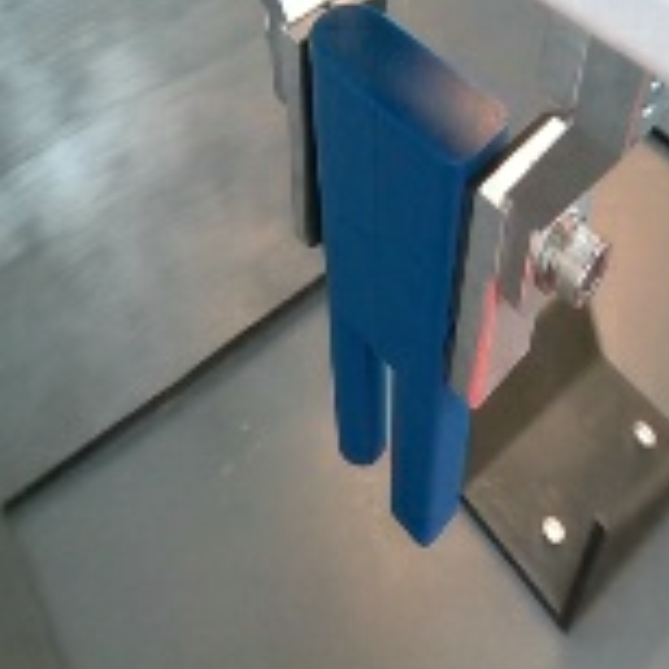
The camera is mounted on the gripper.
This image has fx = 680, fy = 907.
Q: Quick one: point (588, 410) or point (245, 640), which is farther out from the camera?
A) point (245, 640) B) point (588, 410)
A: B)
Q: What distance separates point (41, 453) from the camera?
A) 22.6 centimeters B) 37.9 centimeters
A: B)
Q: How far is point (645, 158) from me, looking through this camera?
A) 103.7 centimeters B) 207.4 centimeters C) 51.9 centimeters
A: C)
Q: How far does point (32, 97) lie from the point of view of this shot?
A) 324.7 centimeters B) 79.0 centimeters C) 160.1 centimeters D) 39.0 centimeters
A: D)
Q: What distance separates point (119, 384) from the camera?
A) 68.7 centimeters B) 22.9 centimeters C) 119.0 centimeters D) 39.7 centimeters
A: D)
